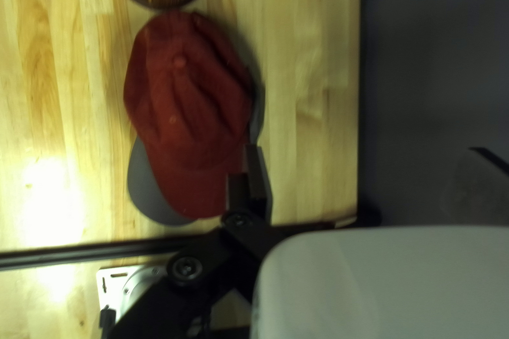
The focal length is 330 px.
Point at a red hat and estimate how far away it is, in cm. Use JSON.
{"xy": [187, 91], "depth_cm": 38.7}
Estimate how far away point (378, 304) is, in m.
0.06
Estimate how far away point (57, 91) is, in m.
0.50
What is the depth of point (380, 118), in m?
0.53
